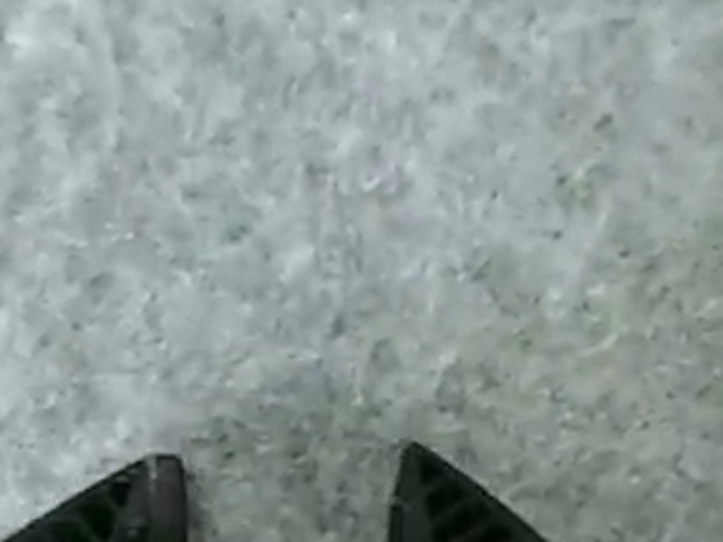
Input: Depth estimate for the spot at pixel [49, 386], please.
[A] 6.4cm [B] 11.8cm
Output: B
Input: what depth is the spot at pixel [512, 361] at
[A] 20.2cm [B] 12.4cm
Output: B
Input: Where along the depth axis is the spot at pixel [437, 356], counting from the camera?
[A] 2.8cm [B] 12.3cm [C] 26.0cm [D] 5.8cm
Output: B
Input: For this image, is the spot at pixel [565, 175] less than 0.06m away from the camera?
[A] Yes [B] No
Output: B
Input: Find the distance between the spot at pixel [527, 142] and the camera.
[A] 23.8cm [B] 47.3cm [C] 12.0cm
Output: C
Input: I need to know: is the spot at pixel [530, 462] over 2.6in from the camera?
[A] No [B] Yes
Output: B
